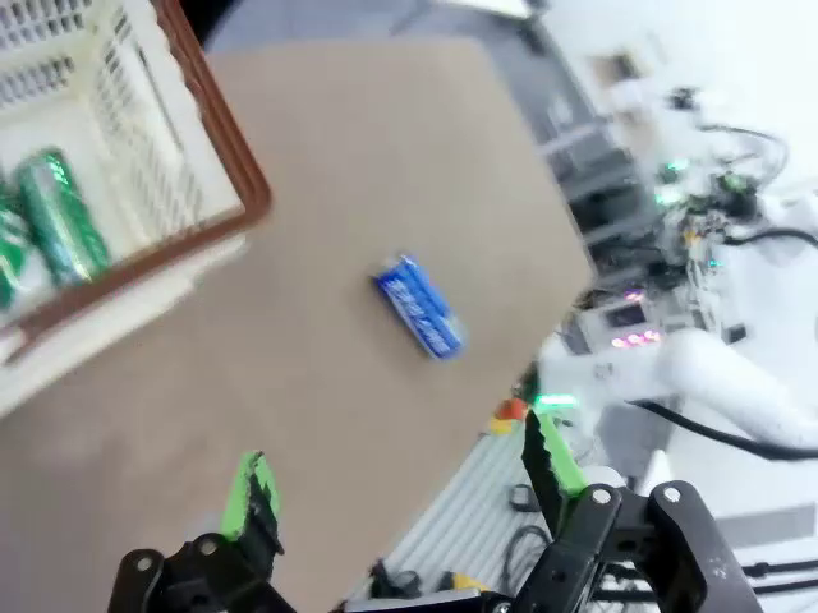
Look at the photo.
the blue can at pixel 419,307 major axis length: 13 centimetres.
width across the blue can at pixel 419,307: 5 centimetres.
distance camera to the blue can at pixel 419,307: 55 centimetres.
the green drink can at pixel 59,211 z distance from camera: 28 centimetres.
